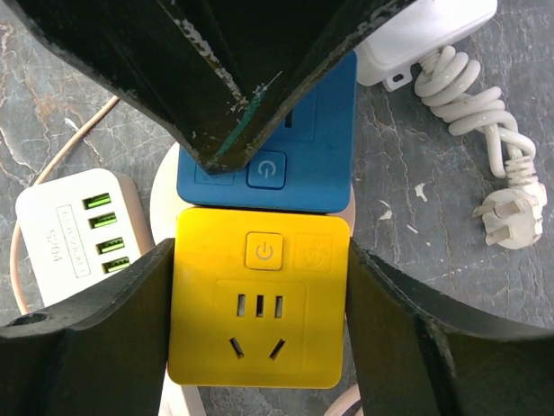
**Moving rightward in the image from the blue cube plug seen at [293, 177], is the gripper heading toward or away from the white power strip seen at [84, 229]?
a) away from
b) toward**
a) away from

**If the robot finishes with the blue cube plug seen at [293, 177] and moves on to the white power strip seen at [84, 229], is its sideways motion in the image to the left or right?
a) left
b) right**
a) left

